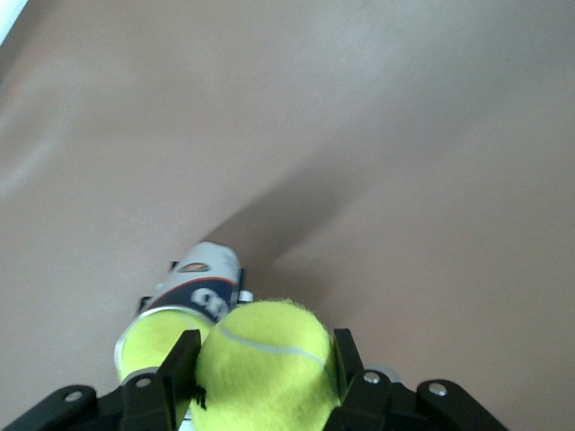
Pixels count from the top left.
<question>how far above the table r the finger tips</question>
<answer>about 11.4 inches</answer>
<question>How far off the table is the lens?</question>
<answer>about 17.2 inches</answer>
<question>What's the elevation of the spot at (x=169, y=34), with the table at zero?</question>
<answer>about 0.0 inches</answer>
